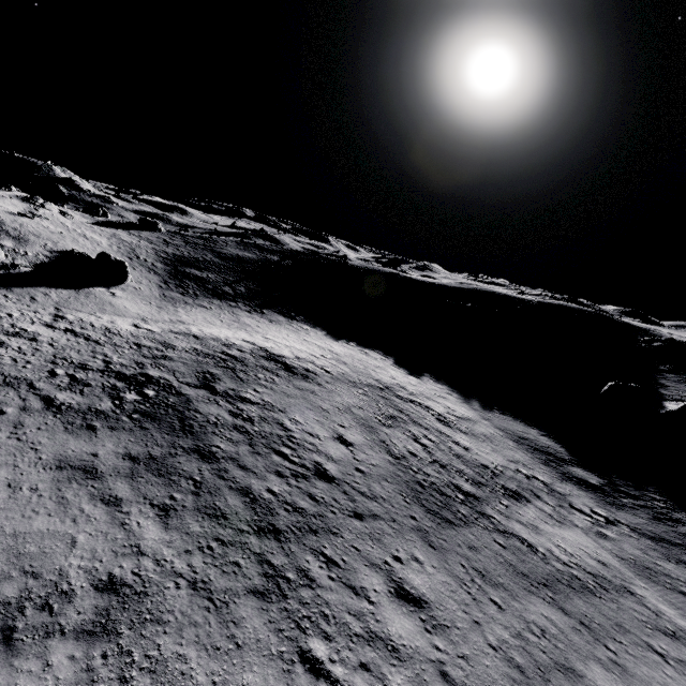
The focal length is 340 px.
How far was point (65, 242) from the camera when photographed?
3553 centimetres

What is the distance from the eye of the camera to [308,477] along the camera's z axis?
48.5 feet

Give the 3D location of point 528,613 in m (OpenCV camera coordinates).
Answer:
(6.29, 9.15, 11.60)

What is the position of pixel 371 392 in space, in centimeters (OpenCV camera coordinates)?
(203, 357, 2455)

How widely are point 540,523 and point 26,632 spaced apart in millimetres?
18764

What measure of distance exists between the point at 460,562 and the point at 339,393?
12.1 m

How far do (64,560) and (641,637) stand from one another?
18660mm

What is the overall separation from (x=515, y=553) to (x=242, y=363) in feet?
60.2

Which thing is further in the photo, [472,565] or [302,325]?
[302,325]

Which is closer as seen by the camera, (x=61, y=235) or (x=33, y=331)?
(x=33, y=331)

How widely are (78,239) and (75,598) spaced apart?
134ft

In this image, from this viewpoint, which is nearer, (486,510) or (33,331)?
(486,510)

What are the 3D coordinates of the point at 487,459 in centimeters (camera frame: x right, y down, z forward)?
(860, 694, 2047)

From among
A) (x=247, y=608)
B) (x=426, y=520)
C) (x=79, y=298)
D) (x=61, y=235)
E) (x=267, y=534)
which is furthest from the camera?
(x=61, y=235)

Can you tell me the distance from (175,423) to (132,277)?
2697 centimetres

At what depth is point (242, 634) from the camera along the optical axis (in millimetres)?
8828

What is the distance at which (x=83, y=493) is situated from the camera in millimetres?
11383

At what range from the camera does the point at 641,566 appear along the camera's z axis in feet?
50.1

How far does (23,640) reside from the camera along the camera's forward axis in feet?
24.9

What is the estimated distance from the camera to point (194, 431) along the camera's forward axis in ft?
51.4

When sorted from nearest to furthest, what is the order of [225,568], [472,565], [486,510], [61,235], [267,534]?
1. [225,568]
2. [267,534]
3. [472,565]
4. [486,510]
5. [61,235]

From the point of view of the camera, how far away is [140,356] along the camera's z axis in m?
21.2

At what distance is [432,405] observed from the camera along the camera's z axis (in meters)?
25.7
